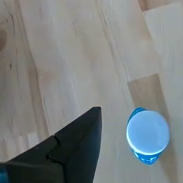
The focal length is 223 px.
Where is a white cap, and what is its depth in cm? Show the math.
Location: (149, 133)
Edges: (148, 111), (148, 155)
Size in pixels = 155 − 111 = 44 px
Real size ≈ 2.2 cm
Distance from the camera = focal length × real size / size in pixels = 223 × 2.2 / 44 = 11.2 cm
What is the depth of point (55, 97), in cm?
21.6
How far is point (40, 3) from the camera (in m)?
0.248
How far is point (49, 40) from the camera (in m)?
0.234
